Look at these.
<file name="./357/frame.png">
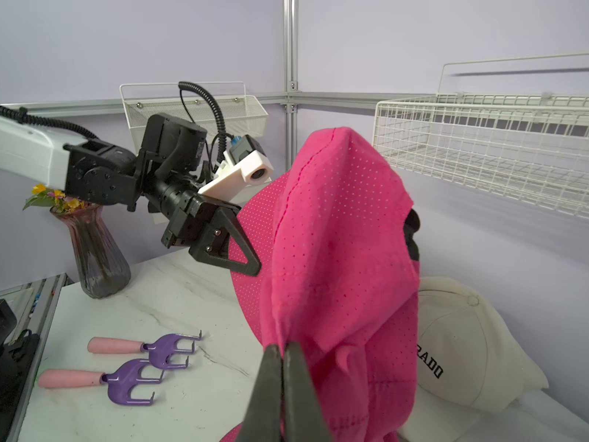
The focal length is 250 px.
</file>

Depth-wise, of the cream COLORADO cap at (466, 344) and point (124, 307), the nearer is the cream COLORADO cap at (466, 344).
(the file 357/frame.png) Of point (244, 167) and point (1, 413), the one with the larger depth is point (1, 413).
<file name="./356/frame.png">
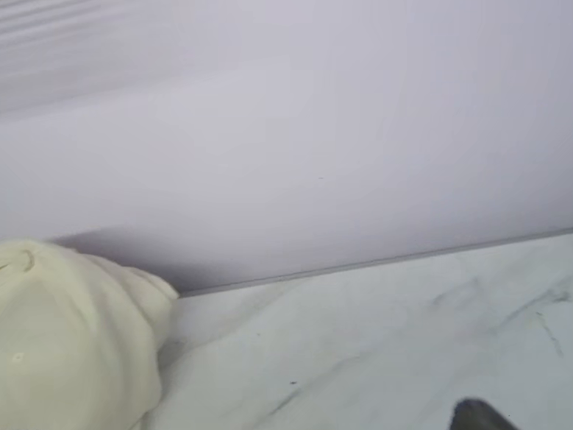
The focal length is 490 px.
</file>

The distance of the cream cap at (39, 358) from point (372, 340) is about 0.257 metres.
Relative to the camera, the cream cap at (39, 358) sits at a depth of 0.322 metres.
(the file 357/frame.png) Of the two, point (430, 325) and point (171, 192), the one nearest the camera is point (171, 192).
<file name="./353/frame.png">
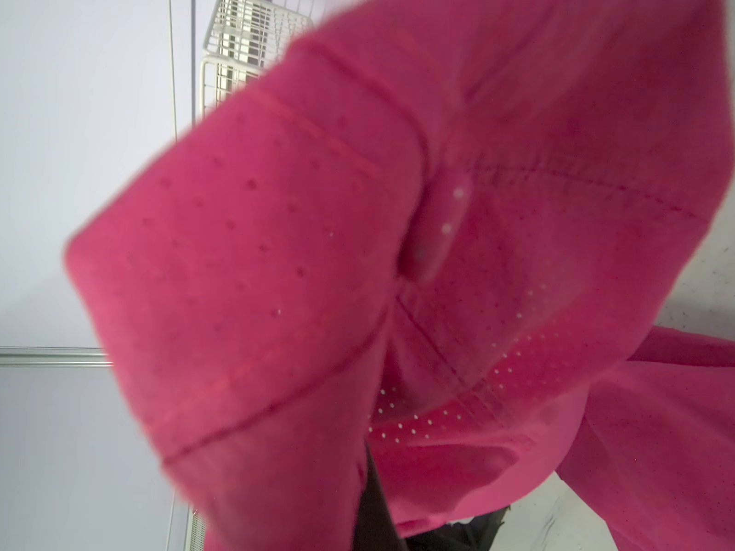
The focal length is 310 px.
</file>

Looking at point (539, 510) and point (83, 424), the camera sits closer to point (539, 510).
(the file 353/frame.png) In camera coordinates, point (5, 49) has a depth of 0.258 metres.
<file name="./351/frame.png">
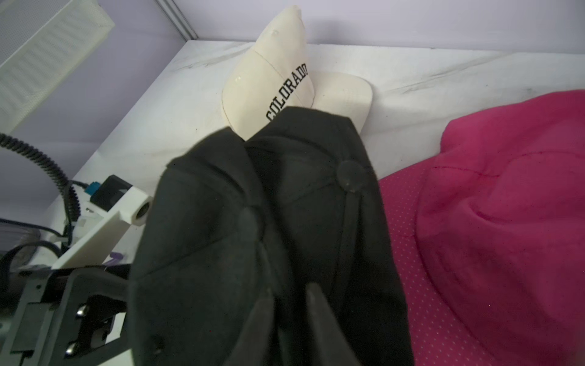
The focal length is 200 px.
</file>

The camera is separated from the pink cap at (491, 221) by 0.127 metres.
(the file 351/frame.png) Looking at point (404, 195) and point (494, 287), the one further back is point (404, 195).
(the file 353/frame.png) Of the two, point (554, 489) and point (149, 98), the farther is point (554, 489).
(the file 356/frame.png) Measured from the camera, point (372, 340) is 0.434 metres away.
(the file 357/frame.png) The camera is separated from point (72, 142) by 0.282 metres.
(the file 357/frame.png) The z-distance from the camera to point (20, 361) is 0.426 metres.
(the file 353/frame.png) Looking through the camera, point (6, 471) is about 0.521 metres away.
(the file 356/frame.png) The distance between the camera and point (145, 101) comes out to 0.394 metres.
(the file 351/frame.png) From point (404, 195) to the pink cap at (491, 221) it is 0.063 metres.
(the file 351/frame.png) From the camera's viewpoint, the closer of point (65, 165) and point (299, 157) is point (299, 157).
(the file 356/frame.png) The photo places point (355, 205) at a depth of 0.482 metres.
